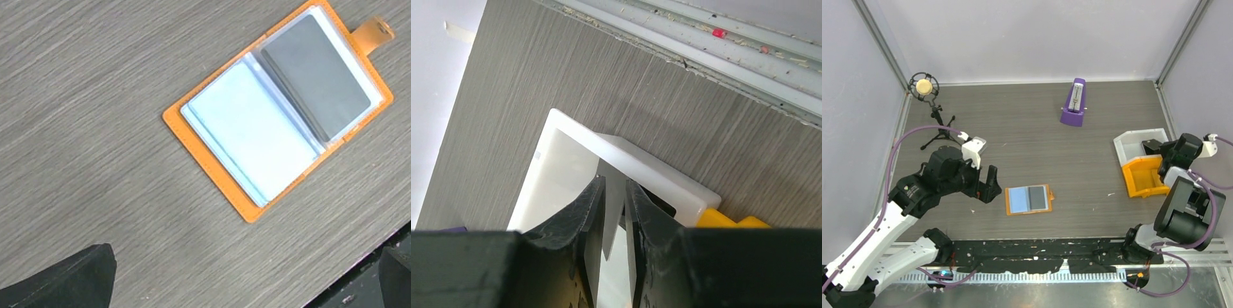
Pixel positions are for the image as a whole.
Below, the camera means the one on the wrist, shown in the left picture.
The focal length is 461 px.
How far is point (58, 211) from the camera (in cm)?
31.6
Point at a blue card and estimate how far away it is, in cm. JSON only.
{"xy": [256, 132], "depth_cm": 34.2}
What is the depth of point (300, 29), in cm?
34.7
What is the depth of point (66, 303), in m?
0.111
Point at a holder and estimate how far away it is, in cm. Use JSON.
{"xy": [373, 33], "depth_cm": 36.0}
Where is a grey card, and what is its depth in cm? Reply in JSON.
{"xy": [317, 74], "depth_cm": 35.0}
